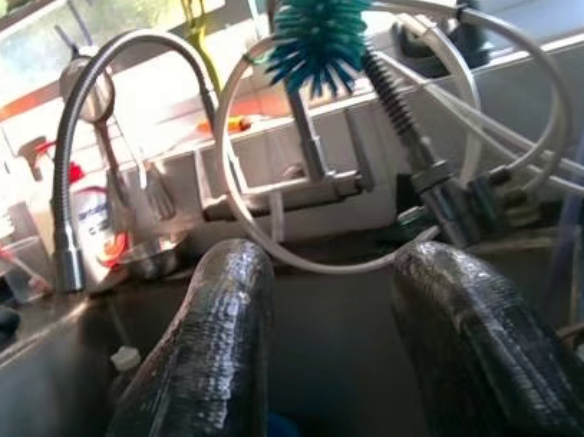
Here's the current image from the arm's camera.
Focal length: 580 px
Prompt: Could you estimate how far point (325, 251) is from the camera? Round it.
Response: approx. 56cm

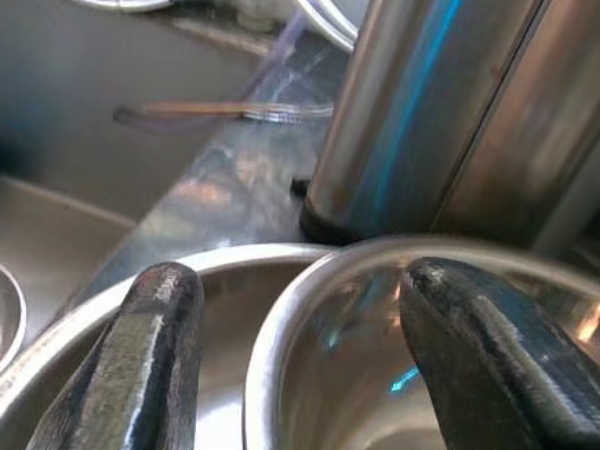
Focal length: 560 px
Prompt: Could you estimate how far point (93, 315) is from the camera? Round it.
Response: approx. 14cm

